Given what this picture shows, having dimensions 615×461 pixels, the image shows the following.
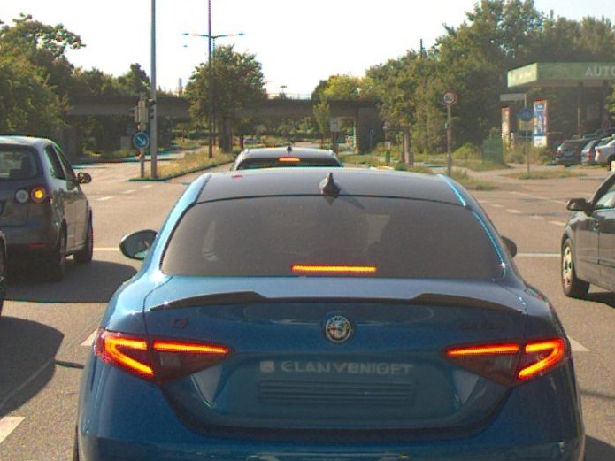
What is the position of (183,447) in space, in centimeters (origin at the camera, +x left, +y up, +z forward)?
(39, -65, 459)

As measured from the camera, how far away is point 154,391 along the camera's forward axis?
184 inches

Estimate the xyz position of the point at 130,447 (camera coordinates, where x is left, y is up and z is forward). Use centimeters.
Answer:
(57, -66, 464)

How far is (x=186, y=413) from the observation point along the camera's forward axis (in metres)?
4.60

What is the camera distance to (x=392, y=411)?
462 cm

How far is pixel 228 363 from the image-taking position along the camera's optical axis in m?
4.58

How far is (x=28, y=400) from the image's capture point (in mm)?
8660

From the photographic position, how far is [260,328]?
4.58 meters

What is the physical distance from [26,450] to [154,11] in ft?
180

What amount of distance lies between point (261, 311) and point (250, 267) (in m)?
0.15

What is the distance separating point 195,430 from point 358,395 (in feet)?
1.74

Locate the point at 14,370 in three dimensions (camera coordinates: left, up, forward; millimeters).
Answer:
(2004, -911, 9891)

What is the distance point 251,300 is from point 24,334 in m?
7.41

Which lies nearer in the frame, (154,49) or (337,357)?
(337,357)

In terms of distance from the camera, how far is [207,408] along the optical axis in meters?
4.64

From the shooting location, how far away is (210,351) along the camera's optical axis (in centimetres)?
464

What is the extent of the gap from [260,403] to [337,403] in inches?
9.7

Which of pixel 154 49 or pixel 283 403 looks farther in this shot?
pixel 154 49

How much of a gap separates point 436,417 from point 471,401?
13 cm

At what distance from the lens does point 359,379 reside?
15.1 ft
